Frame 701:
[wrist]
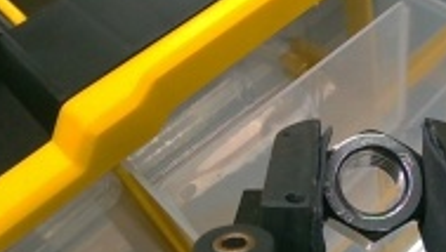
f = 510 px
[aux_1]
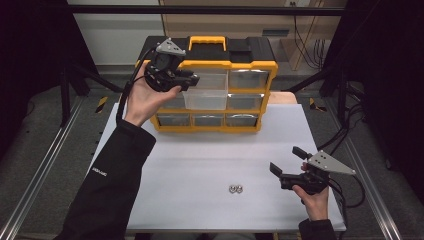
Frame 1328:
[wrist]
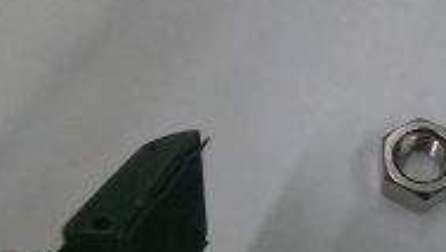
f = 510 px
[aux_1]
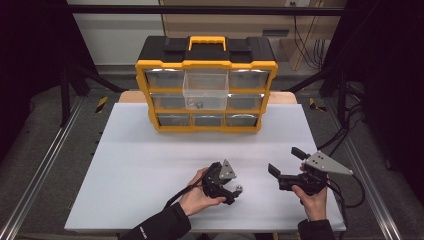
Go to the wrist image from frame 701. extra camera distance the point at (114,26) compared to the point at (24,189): 1.0 in
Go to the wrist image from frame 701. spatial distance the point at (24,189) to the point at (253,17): 3.3 in
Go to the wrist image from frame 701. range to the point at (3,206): 5.8 in
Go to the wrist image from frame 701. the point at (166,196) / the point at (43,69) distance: 2.2 in
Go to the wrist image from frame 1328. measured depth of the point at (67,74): 6.7 in
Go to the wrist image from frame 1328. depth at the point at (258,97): 6.0 in
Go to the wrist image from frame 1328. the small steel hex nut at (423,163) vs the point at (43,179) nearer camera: the small steel hex nut at (423,163)
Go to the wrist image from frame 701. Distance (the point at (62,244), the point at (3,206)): 0.9 in
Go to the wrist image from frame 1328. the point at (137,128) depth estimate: 6.1 in
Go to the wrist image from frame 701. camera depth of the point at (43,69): 6.7 in
